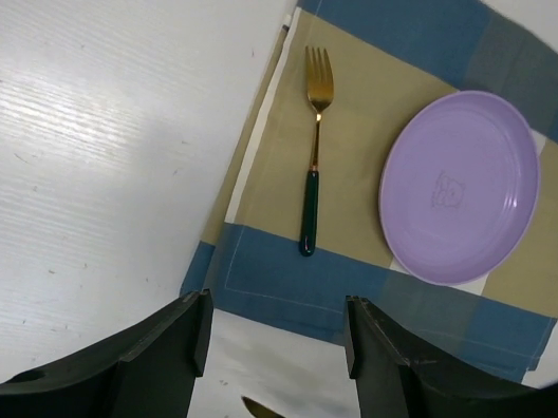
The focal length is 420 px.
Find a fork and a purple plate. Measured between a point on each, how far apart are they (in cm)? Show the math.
Fork: pixel (318, 69), depth ~ 36.4 cm
Purple plate: pixel (462, 173), depth ~ 44.4 cm
Gap in the image plane ~ 17.7 cm
Depth gap = 44.4 - 36.4 = 8.0 cm
Total distance = sqrt(gap in the image plane**2 + depth gap**2) = sqrt(17.7**2 + 8.0**2) = 19.4 cm
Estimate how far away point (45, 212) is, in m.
0.331
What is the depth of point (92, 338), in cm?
36.6
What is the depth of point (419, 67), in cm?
39.8
